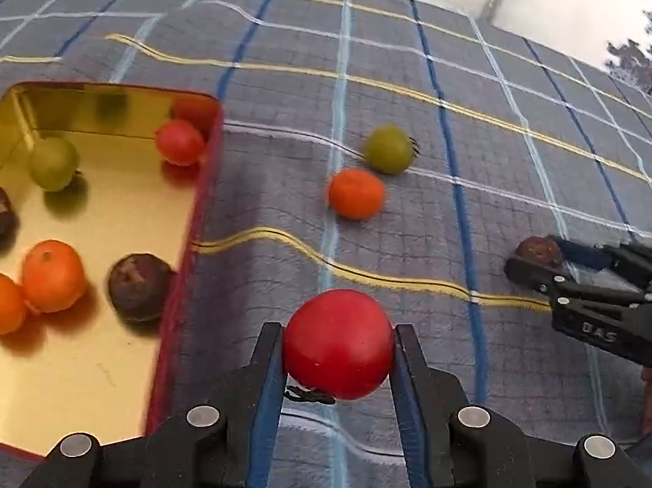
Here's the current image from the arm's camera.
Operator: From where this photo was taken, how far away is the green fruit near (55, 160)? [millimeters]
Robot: about 232mm
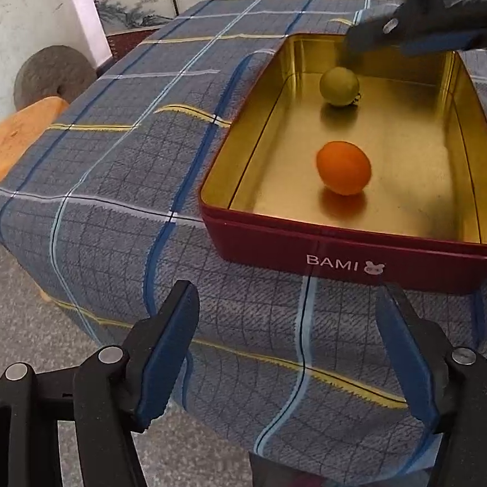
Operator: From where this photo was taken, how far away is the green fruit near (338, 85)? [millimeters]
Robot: about 291mm
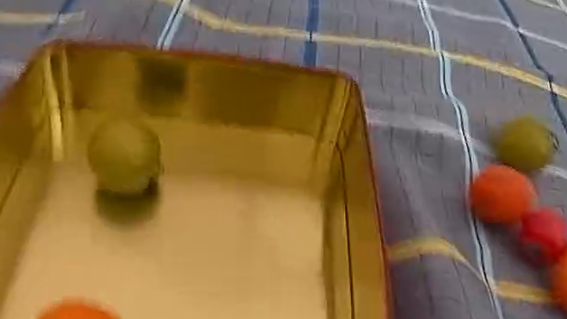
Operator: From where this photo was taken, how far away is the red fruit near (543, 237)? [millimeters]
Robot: about 267mm
